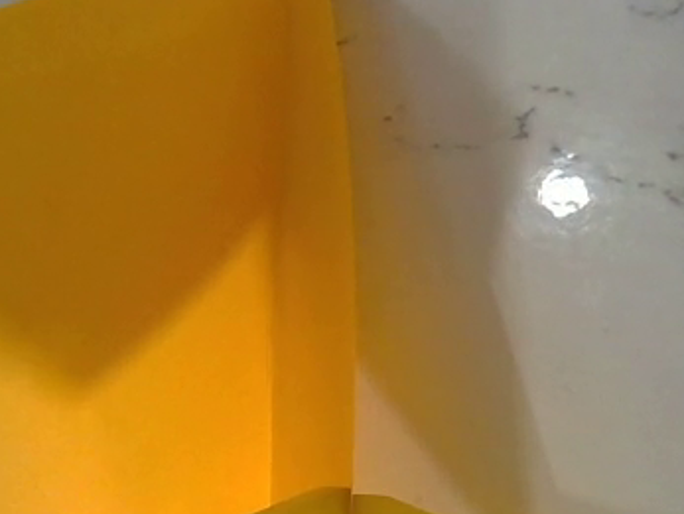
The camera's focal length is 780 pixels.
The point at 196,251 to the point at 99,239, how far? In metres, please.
Close to 0.013 m.
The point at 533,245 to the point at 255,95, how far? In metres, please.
Close to 0.042 m.
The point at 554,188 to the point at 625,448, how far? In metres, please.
Close to 0.027 m.
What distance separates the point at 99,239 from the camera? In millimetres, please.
Looks like 99 mm.
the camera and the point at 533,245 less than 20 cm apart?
Yes.
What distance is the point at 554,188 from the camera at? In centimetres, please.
About 8.1 cm from the camera.
